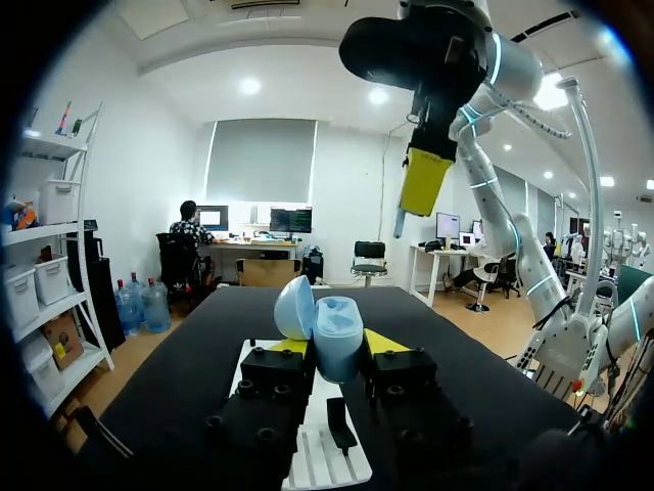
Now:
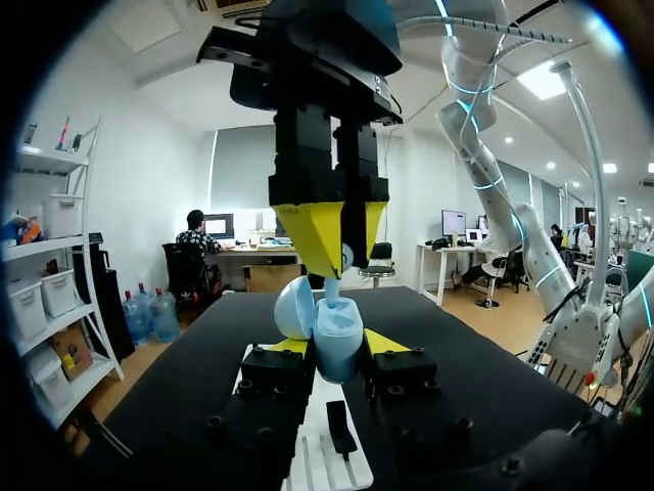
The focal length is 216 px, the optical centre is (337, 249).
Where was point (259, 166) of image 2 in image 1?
[257, 159]
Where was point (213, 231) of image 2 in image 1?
[207, 222]
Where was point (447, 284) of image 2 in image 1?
[438, 287]
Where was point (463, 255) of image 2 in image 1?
[455, 258]
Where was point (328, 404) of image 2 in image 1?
[328, 401]
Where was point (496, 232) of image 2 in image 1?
[490, 238]
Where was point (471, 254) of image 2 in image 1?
[463, 257]
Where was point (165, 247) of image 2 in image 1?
[158, 236]
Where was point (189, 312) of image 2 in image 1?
[180, 303]
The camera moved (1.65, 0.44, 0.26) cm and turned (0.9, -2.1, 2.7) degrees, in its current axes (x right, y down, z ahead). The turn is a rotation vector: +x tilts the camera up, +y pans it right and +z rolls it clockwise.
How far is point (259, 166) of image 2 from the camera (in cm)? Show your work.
In image 1: (257, 159)
Lens distortion: too large to triangulate
Depth ≈ 274.9 cm
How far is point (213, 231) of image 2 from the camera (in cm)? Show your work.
In image 1: (207, 222)
Lens distortion: too large to triangulate
Depth ≈ 250.2 cm
